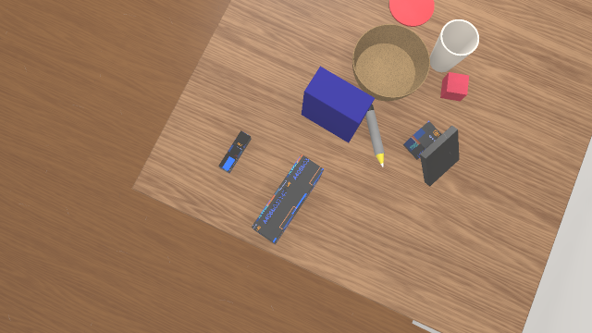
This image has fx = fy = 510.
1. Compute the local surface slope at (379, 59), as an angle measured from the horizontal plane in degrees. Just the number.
0
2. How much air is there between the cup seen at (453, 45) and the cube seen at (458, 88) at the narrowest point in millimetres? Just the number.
11
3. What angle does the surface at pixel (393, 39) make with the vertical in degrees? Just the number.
16
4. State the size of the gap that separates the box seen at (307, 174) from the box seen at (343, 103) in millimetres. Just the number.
85
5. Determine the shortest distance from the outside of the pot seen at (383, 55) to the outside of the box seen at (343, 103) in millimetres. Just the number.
37
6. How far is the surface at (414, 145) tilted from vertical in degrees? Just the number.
0
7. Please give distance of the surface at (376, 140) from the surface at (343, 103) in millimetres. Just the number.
145
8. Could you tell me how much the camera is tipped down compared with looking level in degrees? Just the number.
79
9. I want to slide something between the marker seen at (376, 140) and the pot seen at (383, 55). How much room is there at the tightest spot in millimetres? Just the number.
12
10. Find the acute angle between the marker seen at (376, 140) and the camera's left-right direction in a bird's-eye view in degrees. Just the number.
78
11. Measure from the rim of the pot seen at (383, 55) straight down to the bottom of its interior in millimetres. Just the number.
57
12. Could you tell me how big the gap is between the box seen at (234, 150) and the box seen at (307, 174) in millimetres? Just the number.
99
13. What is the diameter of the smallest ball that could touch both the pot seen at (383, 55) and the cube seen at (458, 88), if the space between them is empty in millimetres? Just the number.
43
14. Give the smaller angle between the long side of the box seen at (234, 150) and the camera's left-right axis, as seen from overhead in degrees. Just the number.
59
